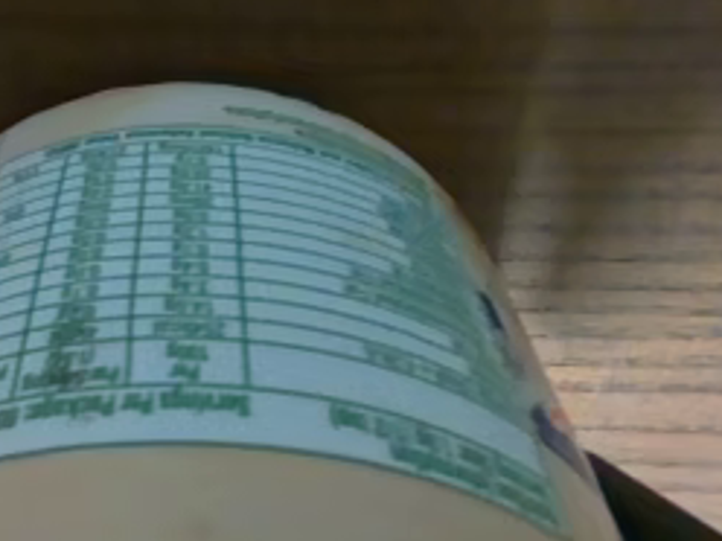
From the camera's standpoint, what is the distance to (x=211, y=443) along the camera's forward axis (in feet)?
0.18

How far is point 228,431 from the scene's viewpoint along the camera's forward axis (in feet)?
0.19

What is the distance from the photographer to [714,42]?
0.10 metres

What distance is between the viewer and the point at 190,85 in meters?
0.09

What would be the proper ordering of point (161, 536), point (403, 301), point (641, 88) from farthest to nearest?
1. point (641, 88)
2. point (403, 301)
3. point (161, 536)

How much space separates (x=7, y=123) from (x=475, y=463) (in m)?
0.06

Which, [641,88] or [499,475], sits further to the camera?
[641,88]

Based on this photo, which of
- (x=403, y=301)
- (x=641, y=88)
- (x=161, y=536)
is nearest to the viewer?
(x=161, y=536)

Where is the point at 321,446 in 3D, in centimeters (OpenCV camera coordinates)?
(-0.3, 1.0, 5.7)

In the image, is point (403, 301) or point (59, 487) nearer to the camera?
point (59, 487)

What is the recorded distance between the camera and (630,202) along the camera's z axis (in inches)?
4.20

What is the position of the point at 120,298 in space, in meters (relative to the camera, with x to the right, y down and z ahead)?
(-0.017, 0.002, 0.065)

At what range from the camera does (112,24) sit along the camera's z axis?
0.283 ft

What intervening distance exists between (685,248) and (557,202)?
0.052 feet

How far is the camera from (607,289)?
113mm

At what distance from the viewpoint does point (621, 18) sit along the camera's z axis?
94 millimetres

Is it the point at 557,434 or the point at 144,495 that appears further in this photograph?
the point at 557,434

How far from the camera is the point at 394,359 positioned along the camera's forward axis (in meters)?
0.07

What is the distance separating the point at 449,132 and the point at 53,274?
4.6cm

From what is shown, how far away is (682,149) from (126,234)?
0.06 m

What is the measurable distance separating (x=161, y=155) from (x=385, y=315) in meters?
0.02

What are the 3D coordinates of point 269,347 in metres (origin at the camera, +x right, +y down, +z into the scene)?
(-0.006, 0.005, 0.063)
